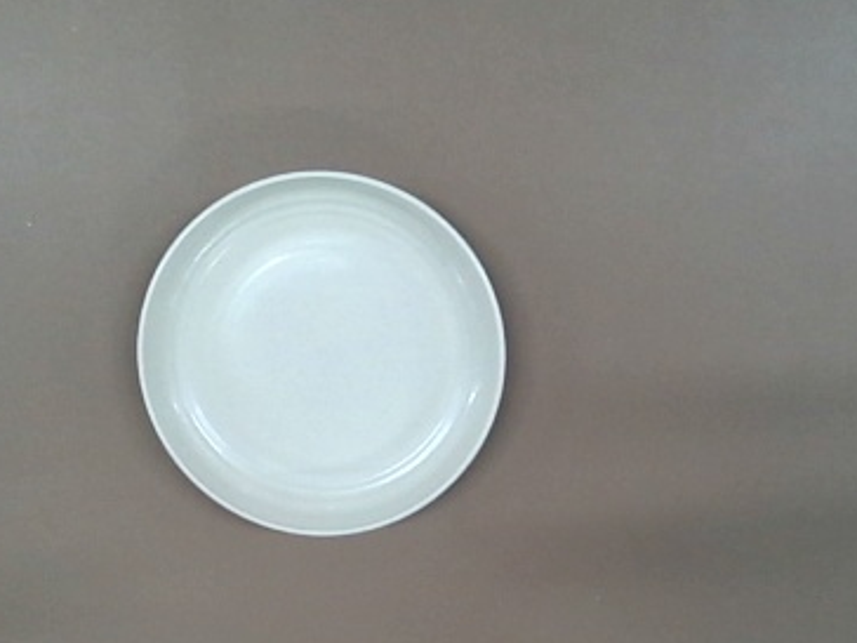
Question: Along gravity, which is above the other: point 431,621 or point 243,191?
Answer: point 243,191

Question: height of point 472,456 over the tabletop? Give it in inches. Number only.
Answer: 0.9

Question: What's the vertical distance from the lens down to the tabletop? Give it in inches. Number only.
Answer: 20.2

